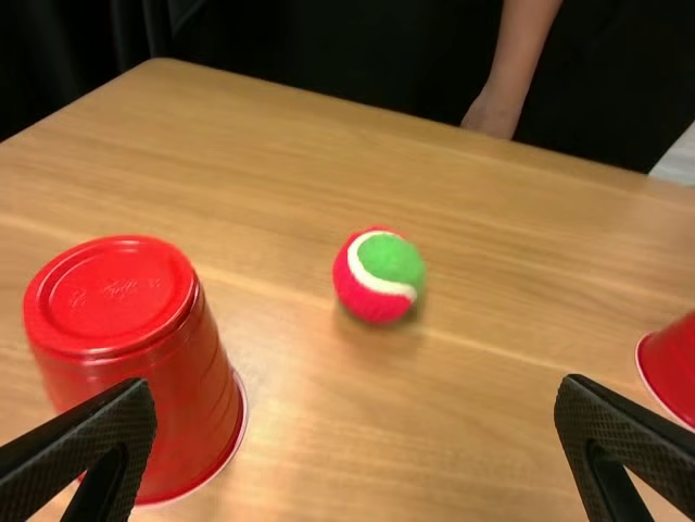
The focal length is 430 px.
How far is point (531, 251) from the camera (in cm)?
40.1
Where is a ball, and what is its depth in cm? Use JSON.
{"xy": [377, 266], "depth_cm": 27.6}
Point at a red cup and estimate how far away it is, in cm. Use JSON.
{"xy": [116, 310], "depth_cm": 15.7}
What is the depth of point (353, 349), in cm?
29.3
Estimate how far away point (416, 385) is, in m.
0.28
